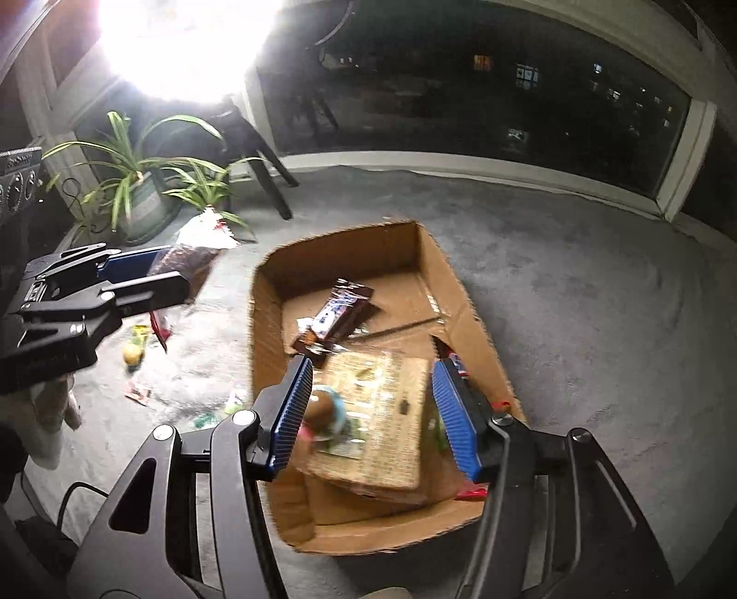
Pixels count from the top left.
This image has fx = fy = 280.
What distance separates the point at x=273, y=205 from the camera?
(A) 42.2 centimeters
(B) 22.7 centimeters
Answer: (A) 42.2 centimeters
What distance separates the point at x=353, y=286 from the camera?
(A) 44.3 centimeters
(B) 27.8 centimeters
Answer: (B) 27.8 centimeters
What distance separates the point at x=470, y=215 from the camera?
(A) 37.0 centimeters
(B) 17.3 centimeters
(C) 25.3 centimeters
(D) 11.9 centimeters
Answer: (A) 37.0 centimeters
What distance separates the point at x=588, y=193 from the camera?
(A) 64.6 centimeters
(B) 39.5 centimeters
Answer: (B) 39.5 centimeters
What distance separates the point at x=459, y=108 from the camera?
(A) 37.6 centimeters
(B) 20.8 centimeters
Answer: (A) 37.6 centimeters
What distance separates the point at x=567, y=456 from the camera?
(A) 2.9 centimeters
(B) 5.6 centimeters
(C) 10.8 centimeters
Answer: (B) 5.6 centimeters
